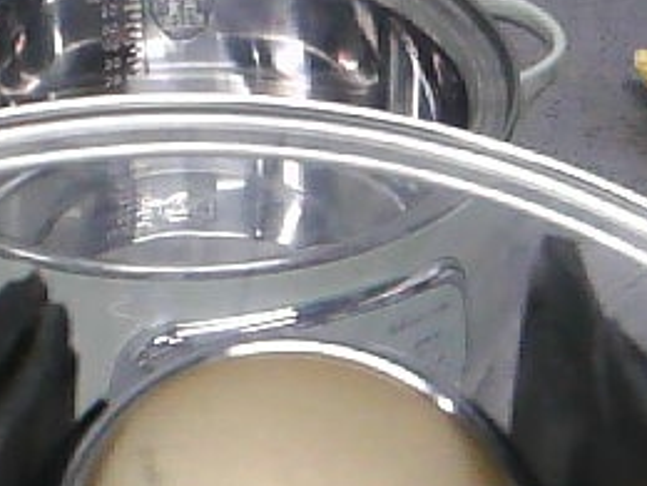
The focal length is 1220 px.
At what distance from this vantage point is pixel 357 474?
104 millimetres

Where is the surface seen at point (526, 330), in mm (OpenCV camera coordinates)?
(21, 9, 125)

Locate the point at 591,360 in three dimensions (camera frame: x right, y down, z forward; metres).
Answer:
(0.024, 0.010, 0.113)

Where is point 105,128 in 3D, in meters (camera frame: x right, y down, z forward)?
(-0.035, -0.018, 0.196)

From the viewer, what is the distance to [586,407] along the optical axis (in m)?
0.110

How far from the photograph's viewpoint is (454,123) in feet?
1.428

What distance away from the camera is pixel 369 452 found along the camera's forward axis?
0.347 feet

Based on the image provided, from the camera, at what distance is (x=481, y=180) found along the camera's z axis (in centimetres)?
20.5

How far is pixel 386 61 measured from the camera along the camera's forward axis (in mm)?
493

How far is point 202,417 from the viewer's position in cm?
10.7

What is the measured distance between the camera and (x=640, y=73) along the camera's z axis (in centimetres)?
66.1

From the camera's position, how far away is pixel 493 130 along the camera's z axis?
15.80 inches
